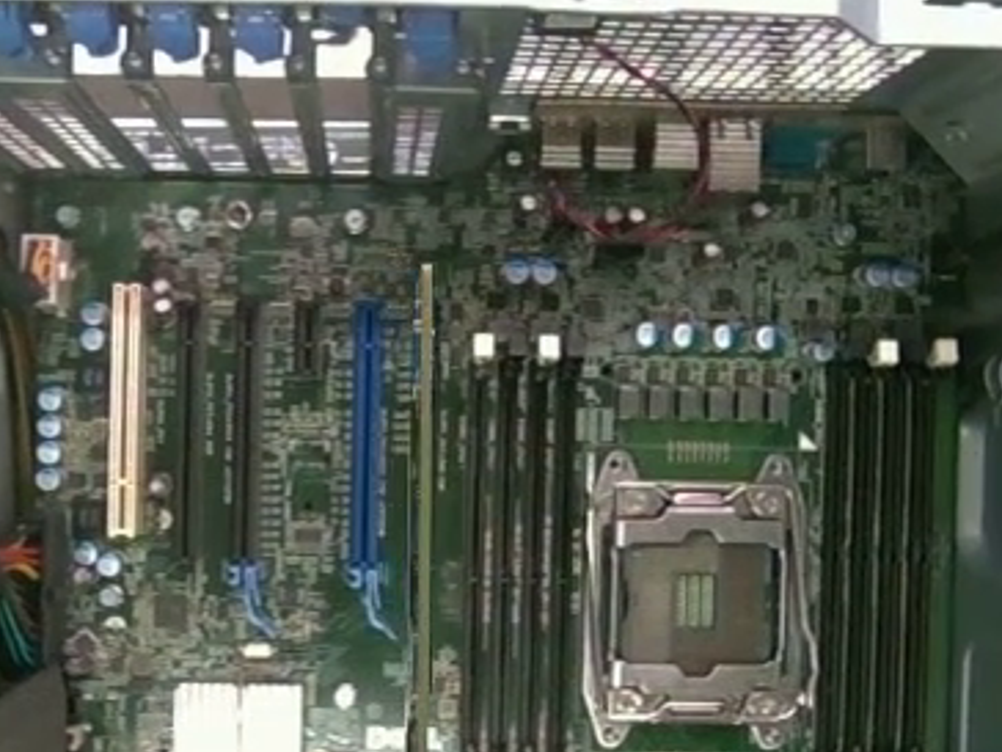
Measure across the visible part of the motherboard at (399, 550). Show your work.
True span ≈ 30.7 cm
Endpoints: (70, 550), (948, 550)
Span in pixels = 948 − 70 = 878 px
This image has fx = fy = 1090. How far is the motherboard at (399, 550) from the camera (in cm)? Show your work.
Distance = focal length × true span / span in pixels = 1090 × 30.7 / 878 = 38.1 cm
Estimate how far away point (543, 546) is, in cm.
37.9
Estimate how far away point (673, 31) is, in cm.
28.3
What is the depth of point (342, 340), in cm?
38.0
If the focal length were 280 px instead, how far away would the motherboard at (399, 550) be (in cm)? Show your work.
Distance = focal length × true span / span in pixels = 280 × 30.7 / 878 = 9.8 cm
